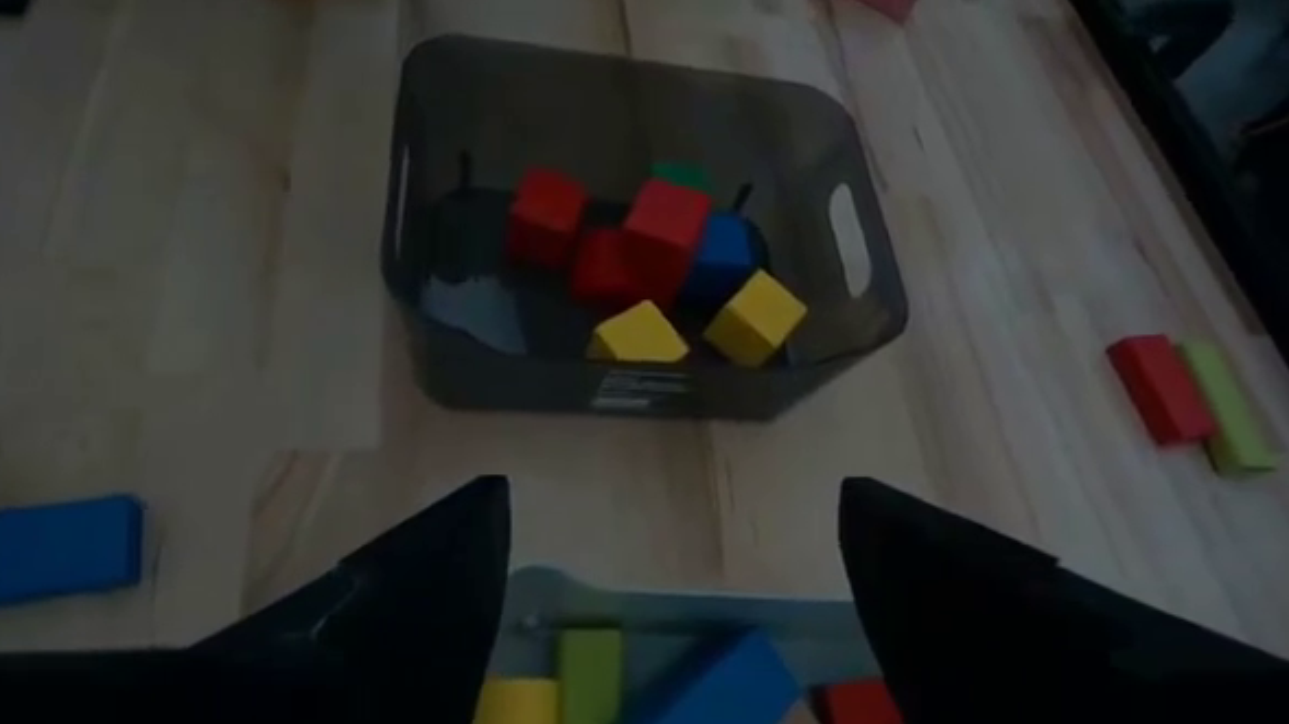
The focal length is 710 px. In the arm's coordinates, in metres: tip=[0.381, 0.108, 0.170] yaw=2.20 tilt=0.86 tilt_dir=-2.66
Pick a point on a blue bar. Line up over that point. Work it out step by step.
Blue bar: at (25, 552)
Spot straight below the gripper: (569, 641)
Offset right in the image ≈ -0.181 m
Offset up in the image ≈ 0.023 m
Image right, in the arm's axes = (cos(yaw), sin(yaw)) = (cos(2.20), sin(2.20)) = (-0.589, 0.808)
Image up, in the arm's axes = (-sin(yaw), cos(yaw)) = (-0.808, -0.589)
Move = offset right * image right + offset up * image up = -0.181 * (-0.589, 0.808) + 0.023 * (-0.808, -0.589) = (0.088, -0.160) m
Goal = tip + move = (0.381, 0.108) + (0.088, -0.160) = (0.469, -0.052) m
Distance to move = sqrt(0.088^2 + (-0.160)^2) = 0.183 m
Lined up to begin with (within 0.02 m)? 0.183 >= 0.02, so no
